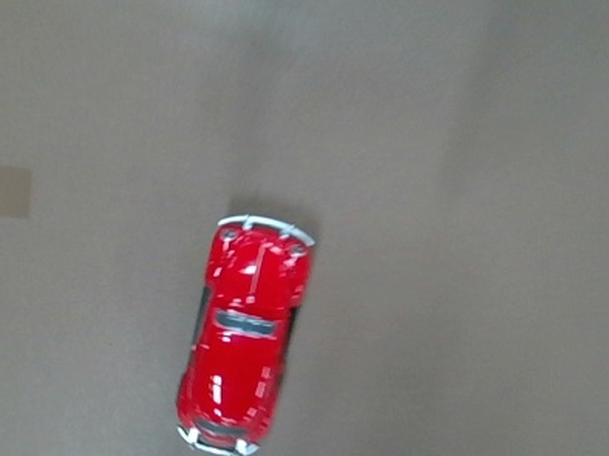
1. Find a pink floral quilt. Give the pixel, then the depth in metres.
The camera can't see the pink floral quilt from here.
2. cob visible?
no
3. What depth would a depth sensor at the camera report for the point at column 190, row 3 in metres? Roughly is fine. Tell me briefly.
The point at column 190, row 3 sits about 0.26 m away.
4. Where in the image do you see the toy, and how far from the camera (in metres)?
column 243, row 337, 0.25 m
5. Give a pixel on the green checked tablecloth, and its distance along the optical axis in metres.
The camera can't see the green checked tablecloth from here.
